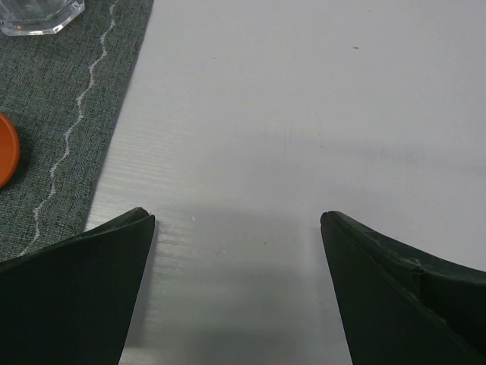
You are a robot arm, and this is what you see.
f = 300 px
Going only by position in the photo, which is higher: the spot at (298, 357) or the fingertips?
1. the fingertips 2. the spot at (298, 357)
1

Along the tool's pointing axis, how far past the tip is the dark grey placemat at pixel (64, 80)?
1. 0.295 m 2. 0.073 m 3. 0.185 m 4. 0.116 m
2

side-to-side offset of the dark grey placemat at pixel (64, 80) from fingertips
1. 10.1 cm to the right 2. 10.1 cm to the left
2

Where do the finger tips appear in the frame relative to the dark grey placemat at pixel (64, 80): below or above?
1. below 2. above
1

